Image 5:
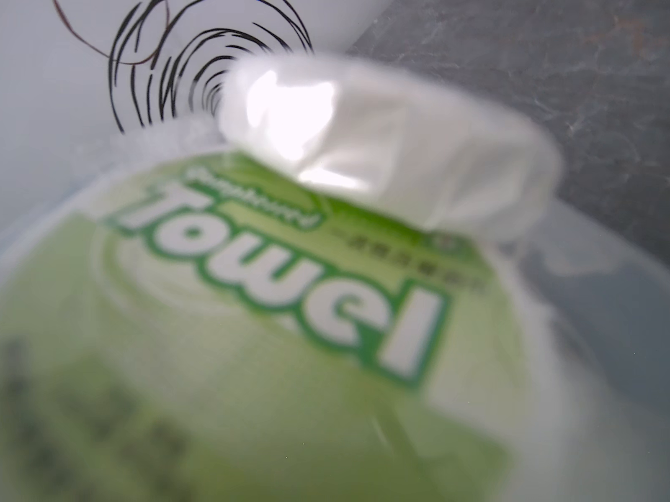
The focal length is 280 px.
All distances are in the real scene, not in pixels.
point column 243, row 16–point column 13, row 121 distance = 323 mm
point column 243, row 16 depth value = 368 mm
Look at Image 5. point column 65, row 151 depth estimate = 354 mm
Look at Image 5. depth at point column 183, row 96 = 386 mm
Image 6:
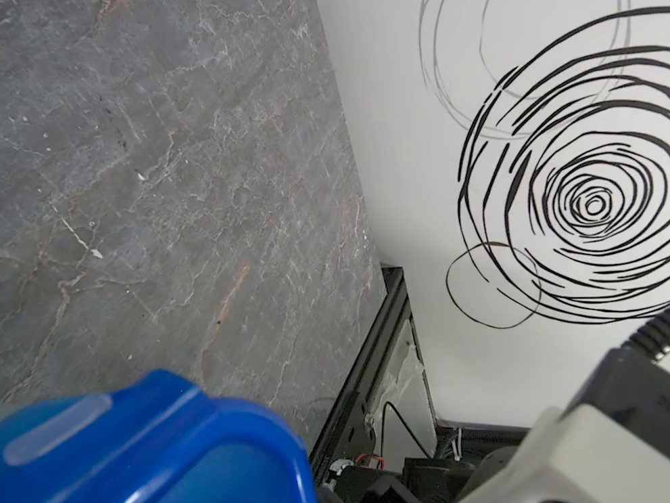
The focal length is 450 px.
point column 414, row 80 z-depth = 509 mm
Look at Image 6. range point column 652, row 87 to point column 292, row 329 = 396 mm
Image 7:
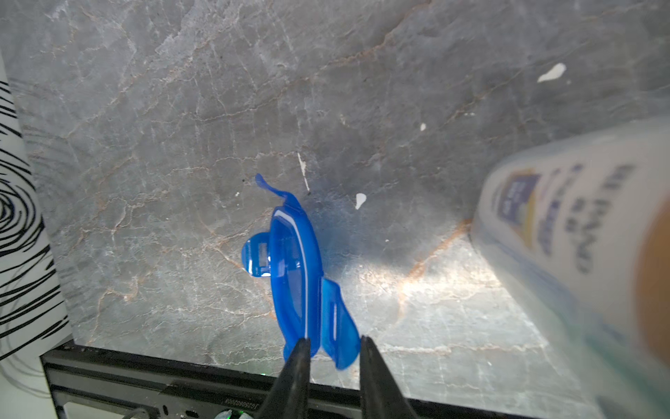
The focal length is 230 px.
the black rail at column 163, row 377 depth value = 237 mm
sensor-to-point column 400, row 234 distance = 152 mm
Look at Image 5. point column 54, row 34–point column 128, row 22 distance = 82 mm
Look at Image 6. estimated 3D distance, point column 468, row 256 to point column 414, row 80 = 211 mm
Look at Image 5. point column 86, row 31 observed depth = 300 mm
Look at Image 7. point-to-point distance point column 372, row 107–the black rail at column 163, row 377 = 307 mm
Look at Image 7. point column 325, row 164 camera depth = 160 mm
